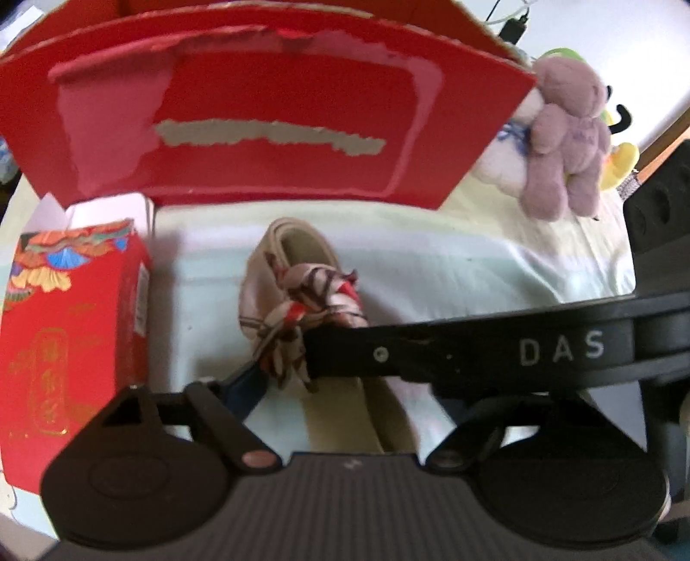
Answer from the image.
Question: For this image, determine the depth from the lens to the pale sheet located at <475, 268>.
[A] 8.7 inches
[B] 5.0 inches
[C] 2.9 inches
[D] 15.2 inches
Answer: A

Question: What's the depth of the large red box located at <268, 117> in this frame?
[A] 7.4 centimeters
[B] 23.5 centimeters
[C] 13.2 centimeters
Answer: C

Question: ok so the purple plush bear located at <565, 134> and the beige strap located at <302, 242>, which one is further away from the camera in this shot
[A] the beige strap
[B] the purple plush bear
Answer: B

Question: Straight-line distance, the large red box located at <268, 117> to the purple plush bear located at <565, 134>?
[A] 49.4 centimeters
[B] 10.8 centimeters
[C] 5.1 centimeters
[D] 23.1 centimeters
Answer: D

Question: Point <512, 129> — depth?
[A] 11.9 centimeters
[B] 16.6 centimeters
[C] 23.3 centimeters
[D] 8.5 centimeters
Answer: C

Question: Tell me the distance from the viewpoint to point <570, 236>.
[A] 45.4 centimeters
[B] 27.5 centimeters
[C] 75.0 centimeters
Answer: B

